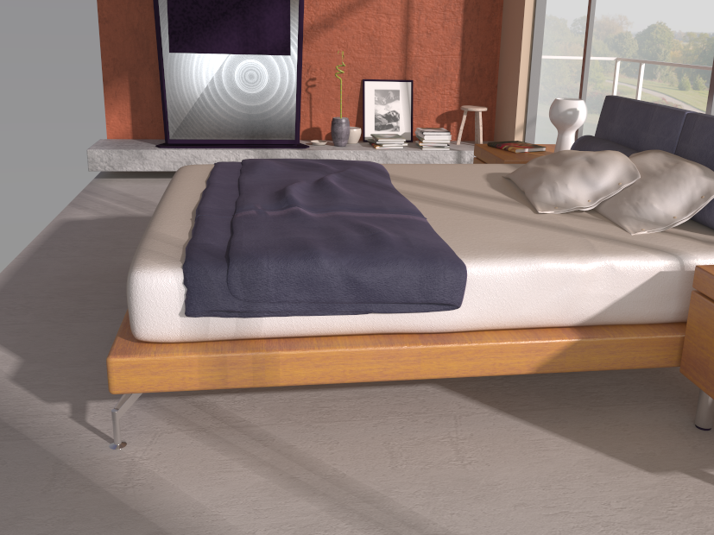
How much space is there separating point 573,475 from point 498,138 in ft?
16.7

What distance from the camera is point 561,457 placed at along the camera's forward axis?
241 cm

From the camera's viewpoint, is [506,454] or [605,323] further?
[605,323]

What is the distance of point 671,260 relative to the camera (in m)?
2.58

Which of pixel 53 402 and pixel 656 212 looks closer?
pixel 53 402

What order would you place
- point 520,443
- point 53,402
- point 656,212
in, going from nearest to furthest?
point 520,443 → point 53,402 → point 656,212

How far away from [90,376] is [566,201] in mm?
2009

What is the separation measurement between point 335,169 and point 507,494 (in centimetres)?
202

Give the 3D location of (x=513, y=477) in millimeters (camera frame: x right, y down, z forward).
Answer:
(471, 632, 2299)

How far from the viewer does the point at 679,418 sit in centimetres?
265

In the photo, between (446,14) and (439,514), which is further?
(446,14)

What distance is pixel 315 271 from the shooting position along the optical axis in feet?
7.81

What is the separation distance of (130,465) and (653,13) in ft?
72.8

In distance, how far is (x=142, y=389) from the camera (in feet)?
7.85

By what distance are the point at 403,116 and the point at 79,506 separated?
5.32 meters

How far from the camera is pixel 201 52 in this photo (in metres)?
6.18

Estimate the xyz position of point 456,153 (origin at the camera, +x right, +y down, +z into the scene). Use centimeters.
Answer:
(86, -99, 657)

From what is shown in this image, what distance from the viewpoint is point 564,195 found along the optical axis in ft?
10.4

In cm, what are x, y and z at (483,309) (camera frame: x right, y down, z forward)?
(42, 14, 253)

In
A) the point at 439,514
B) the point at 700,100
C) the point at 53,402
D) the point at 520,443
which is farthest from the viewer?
the point at 700,100

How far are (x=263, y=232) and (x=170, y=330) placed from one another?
467 millimetres

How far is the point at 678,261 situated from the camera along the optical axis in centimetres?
259

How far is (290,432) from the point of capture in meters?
2.54
